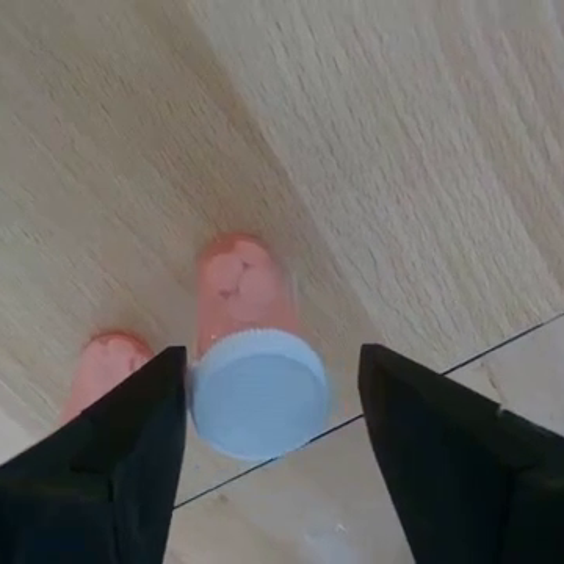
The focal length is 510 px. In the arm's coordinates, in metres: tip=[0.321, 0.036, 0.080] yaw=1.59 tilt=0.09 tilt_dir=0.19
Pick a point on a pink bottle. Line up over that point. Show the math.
Pink bottle: at (249, 353)
Spot straight below the gripper: (281, 365)
Error right in the picture ≈ -0.008 m
Error up in the picture ≈ 0.013 m
Picture right, in the arm's axes = (cos(yaw), sin(yaw)) = (cos(1.59), sin(1.59)) = (-0.019, 1.000)
Picture up, in the arm's axes = (-sin(yaw), cos(yaw)) = (-1.000, -0.019)
Move = error right * picture right + error up * picture up = -0.008 * (-0.019, 1.000) + 0.013 * (-1.000, -0.019) = (-0.013, -0.008) m
New position = tip + move = (0.321, 0.036) + (-0.013, -0.008) = (0.308, 0.028) m
Distance to move = sqrt((-0.013)^2 + (-0.008)^2) = 0.015 m
Already lined up (within 0.02 m)? 0.015 < 0.02, so yes
